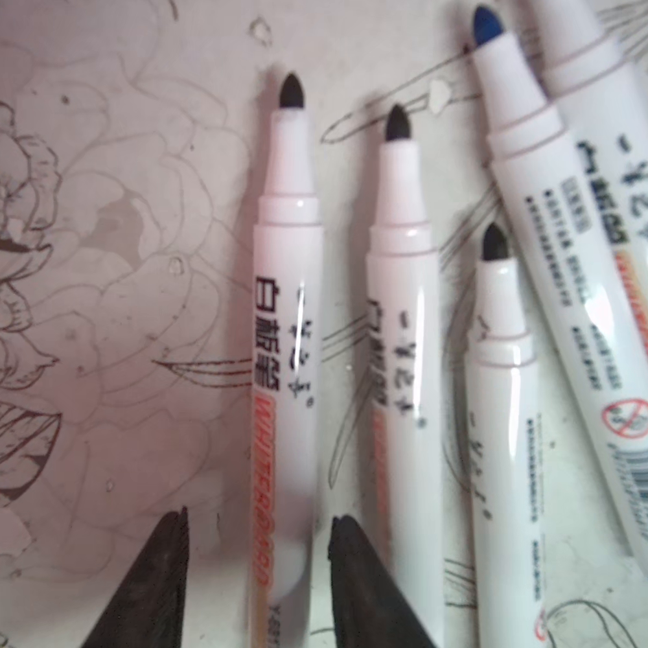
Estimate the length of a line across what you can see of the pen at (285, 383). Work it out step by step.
Real span ≈ 1.3 cm
Edges: (251, 383), (317, 384)
Span in the image = √((317 − 251)² + (384 − 383)²) = 66 px
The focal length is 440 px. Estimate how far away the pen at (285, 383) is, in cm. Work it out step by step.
Distance = focal length × real span / span in the image = 440 × 1.3 / 66 = 8.7 cm
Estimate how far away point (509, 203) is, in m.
0.085
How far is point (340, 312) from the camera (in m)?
0.094
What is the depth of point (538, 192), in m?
0.081
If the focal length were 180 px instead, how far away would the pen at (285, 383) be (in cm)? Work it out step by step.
Distance = focal length × real span / span in the image = 180 × 1.3 / 66 = 3.5 cm
